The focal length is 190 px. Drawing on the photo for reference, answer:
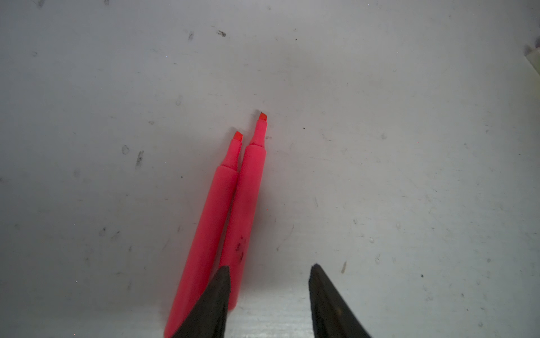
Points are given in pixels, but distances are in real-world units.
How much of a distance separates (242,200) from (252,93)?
78mm

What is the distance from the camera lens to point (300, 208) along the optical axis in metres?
0.140

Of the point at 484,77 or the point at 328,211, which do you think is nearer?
the point at 328,211

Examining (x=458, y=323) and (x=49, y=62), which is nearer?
(x=49, y=62)

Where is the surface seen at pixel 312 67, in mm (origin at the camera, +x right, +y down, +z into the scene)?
(37, -78, 164)

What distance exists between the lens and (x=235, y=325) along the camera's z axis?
0.120 meters

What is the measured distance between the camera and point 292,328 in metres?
0.125

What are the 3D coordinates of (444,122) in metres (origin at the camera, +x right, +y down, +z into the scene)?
(0.167, -0.038, 0.181)

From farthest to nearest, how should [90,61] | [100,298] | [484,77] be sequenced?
[484,77], [90,61], [100,298]

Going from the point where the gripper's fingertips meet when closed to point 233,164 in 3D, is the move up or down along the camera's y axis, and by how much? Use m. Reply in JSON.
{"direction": "up", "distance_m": 0.051}

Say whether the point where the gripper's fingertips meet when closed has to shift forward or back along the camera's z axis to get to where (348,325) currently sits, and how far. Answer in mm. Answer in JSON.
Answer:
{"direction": "back", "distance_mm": 35}

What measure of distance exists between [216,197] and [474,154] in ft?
0.786

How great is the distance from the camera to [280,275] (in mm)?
130

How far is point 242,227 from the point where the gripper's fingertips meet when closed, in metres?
0.032

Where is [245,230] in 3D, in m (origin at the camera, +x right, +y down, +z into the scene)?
(-0.014, 0.038, 0.119)

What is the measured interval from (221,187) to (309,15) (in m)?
0.165

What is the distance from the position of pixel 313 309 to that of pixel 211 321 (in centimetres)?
4.6

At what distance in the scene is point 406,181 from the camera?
6.34 inches

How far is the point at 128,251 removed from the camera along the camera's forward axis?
0.378 feet

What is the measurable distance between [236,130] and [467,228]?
211 mm

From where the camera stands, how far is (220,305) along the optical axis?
0.254ft

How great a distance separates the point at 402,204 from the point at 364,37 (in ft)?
0.484

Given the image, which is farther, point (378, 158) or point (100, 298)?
point (378, 158)

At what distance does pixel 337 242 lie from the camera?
0.140 m

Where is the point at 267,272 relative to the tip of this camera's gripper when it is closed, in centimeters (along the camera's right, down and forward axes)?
(0.0, 1.7, 3.5)

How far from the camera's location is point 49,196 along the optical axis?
0.113 meters

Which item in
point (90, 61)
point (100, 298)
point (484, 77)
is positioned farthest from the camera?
point (484, 77)
